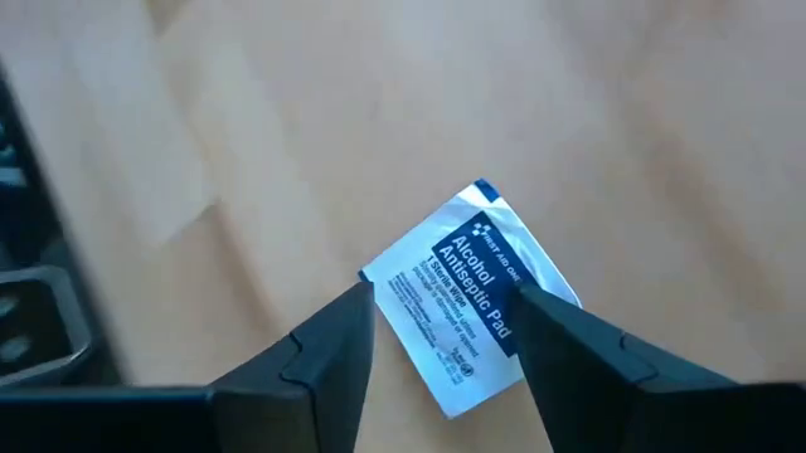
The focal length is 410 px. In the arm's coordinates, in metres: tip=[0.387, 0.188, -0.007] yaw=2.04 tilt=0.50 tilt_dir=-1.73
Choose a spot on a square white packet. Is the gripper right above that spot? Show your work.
Square white packet: pixel (469, 296)
Spot straight below the gripper: (449, 295)
Offset right in the image ≈ 0.006 m
Offset up in the image ≈ 0.000 m
Image right, in the arm's axes = (cos(yaw), sin(yaw)) = (cos(2.04), sin(2.04)) = (-0.452, 0.892)
Image up, in the arm's axes = (-sin(yaw), cos(yaw)) = (-0.892, -0.452)
Move = offset right × image right + offset up × image up = 0.006 × (-0.452, 0.892) + 0.000 × (-0.892, -0.452) = (-0.003, 0.005) m
New position = tip + move = (0.387, 0.188) + (-0.003, 0.005) = (0.384, 0.193) m
Distance to move = √((-0.003)² + 0.005²) = 0.006 m
Lined up (within 0.02 m)? 0.006 < 0.02, so yes
